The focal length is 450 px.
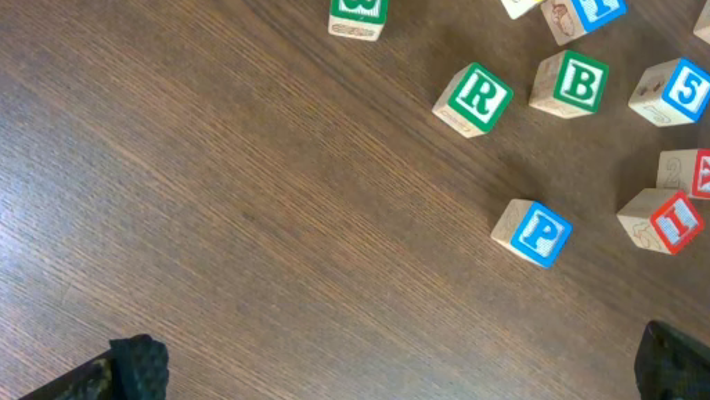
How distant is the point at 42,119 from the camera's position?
0.26m

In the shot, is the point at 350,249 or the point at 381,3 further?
the point at 350,249

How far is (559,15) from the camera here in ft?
0.88

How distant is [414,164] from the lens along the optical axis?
28.0 centimetres

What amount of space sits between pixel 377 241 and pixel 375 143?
61mm

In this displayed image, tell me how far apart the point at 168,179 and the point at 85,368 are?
8.14 inches

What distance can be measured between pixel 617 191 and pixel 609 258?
4.6 centimetres

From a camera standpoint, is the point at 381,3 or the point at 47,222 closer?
the point at 381,3

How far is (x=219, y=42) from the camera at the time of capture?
0.876ft

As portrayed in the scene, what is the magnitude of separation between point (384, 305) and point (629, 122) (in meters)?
0.21

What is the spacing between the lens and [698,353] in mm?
70

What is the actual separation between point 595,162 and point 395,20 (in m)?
0.16

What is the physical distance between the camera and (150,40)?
0.865 feet

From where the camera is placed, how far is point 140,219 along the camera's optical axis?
0.27 meters

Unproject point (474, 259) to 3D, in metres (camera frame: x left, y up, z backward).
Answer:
(-0.077, -0.039, -0.287)

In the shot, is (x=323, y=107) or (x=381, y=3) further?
(x=323, y=107)

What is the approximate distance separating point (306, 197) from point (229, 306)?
0.08m

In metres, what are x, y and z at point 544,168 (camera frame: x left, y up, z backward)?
(-0.125, 0.021, -0.287)

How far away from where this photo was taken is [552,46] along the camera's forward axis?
28.4 centimetres

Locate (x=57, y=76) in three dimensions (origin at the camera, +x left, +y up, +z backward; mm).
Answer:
(165, 69, -261)

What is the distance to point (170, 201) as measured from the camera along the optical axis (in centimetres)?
27.0
